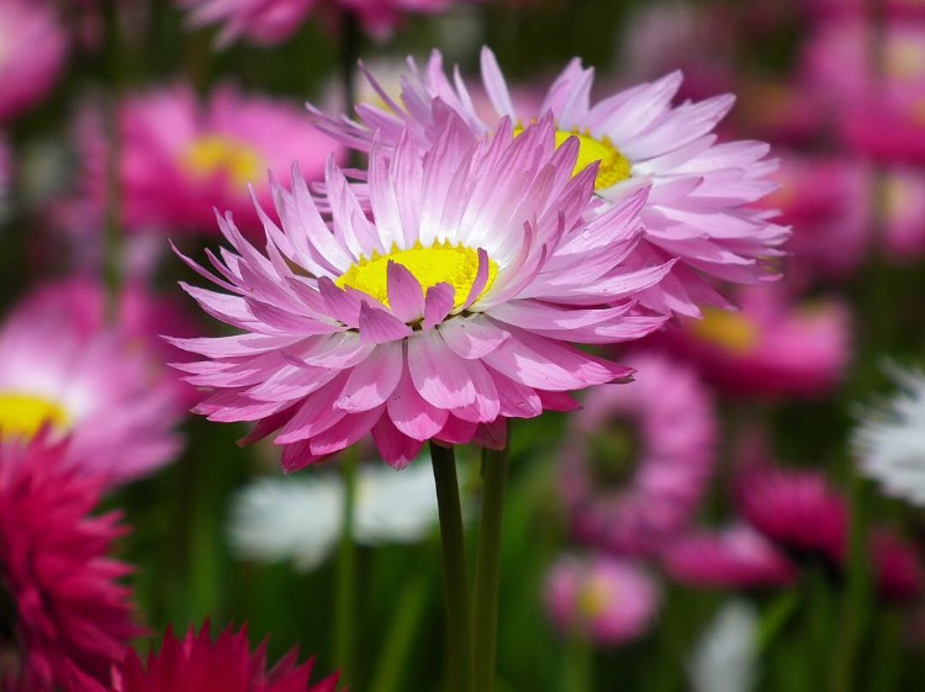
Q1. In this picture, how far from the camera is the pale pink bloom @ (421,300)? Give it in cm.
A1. Around 21.3 centimetres

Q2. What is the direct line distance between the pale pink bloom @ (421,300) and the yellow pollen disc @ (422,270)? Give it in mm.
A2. Around 15 millimetres

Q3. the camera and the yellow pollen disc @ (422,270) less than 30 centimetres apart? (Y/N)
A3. Y

